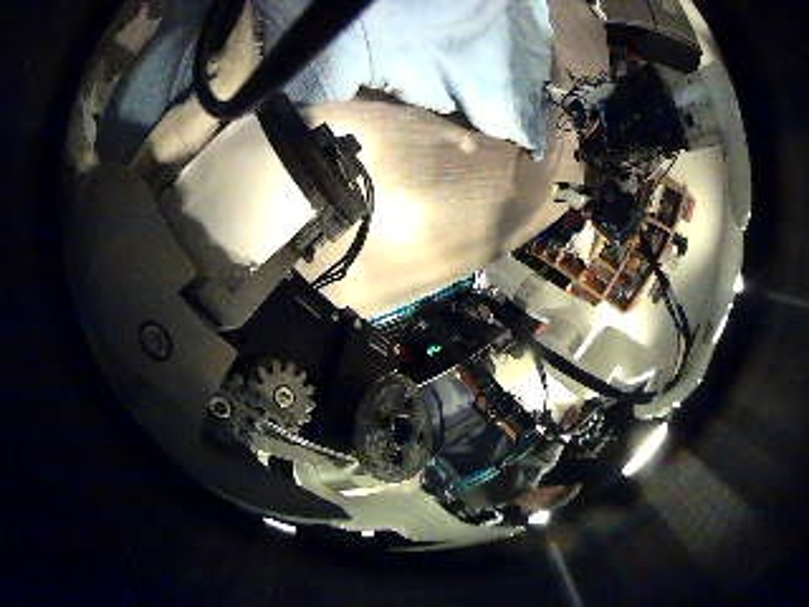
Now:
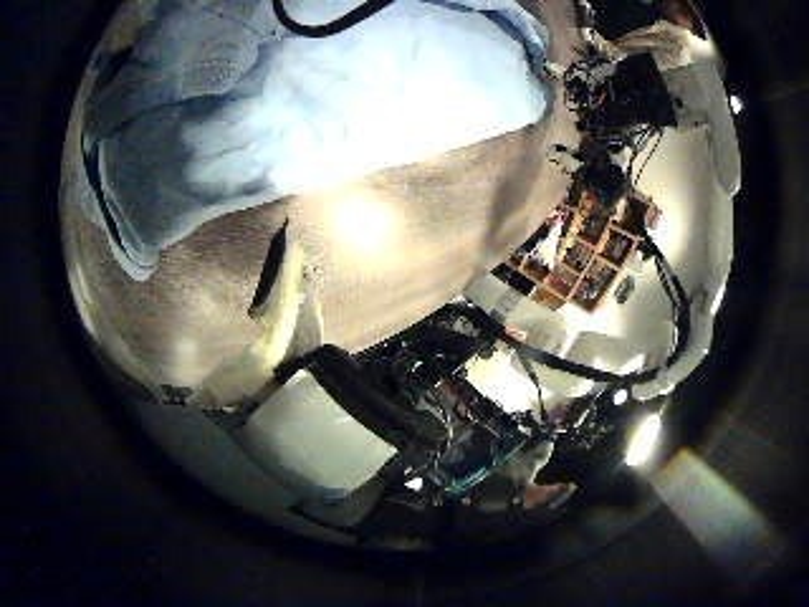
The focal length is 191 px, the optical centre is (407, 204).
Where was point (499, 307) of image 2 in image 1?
[521, 291]
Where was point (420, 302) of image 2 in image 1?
[429, 271]
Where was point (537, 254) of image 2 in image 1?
[572, 248]
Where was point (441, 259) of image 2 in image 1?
[447, 227]
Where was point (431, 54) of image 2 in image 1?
[410, 36]
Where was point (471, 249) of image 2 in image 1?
[481, 221]
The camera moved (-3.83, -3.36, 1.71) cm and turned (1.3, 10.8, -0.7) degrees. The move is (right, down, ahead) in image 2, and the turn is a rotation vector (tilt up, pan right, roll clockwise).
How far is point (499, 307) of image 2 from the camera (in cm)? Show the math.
In image 1: (521, 291)
Lens distortion: too large to triangulate
Depth by eye ≈ 40.8 cm
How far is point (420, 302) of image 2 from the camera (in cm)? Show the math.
In image 1: (429, 271)
Lens distortion: small
With the camera's turn undone = (429, 271) rotated by (-1.3, -10.8, 0.7) degrees = (392, 276)
Disparity in x = 392 - 420 = -28 px
Pixels from centre = 392 - 407 = -15 px
Depth = (focal length * move right - pixels from centre * move ahead) / disparity = (191 * (-3.83) - (-15) * 1.71) / (-28) = (-731.53 - (-25.65)) / (-28) = -705.88 / (-28) = 25.2 cm
